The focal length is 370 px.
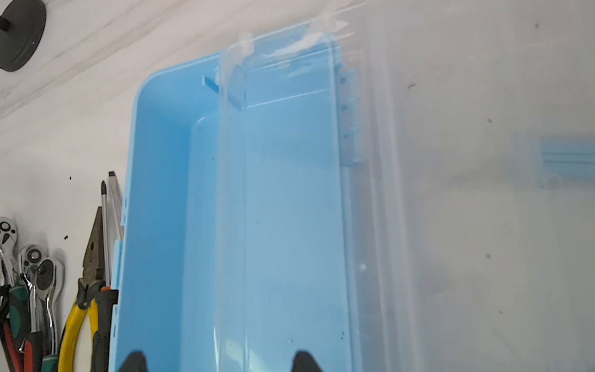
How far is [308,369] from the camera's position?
90mm

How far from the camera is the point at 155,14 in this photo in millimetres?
374

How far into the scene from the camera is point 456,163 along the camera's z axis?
0.253 m

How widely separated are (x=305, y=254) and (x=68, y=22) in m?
0.427

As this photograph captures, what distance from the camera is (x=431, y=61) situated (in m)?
0.270

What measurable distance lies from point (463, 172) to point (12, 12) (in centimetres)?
60.3

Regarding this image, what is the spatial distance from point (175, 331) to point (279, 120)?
17.3 cm

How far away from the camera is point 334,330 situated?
25.4 cm

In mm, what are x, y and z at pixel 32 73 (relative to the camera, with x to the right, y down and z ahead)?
(-366, -146, 437)

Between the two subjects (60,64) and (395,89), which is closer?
(395,89)

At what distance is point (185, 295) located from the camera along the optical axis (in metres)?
0.285

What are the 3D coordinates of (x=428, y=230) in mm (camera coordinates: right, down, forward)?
(75, 24, 251)

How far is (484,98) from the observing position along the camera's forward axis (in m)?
0.256

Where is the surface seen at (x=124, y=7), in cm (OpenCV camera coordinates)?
(-20.5, -19.9, 39.5)

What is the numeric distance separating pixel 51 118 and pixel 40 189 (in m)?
0.085

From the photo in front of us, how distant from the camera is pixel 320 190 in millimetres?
273

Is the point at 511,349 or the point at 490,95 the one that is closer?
the point at 511,349

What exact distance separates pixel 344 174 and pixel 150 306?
163mm

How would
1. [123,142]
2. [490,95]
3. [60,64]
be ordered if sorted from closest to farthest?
[490,95] → [123,142] → [60,64]

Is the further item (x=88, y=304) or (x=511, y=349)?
(x=88, y=304)

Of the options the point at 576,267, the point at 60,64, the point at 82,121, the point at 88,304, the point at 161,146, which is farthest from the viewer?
the point at 60,64

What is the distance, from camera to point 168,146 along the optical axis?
0.285 meters

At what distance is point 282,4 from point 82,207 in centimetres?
27.8
